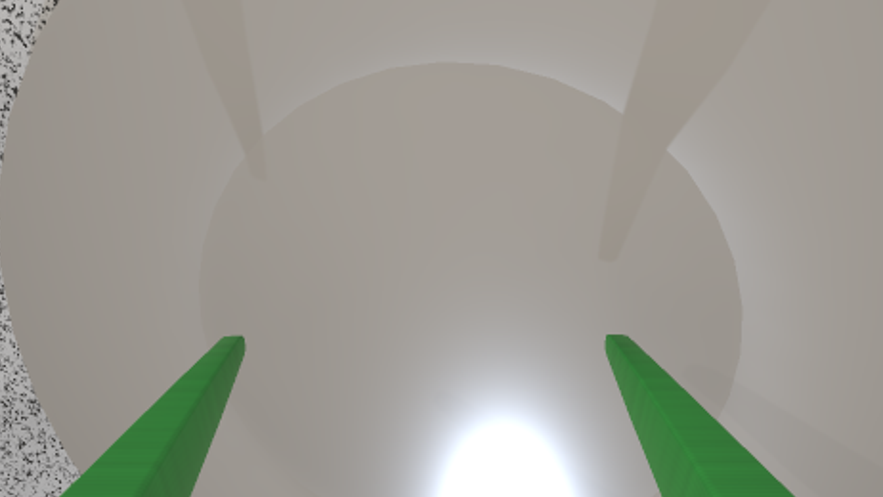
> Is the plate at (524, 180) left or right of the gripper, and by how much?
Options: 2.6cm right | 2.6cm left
2.6cm right
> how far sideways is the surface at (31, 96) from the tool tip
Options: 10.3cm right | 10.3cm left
10.3cm left
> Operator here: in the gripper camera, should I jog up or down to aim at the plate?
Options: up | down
up
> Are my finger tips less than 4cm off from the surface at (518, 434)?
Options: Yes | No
No
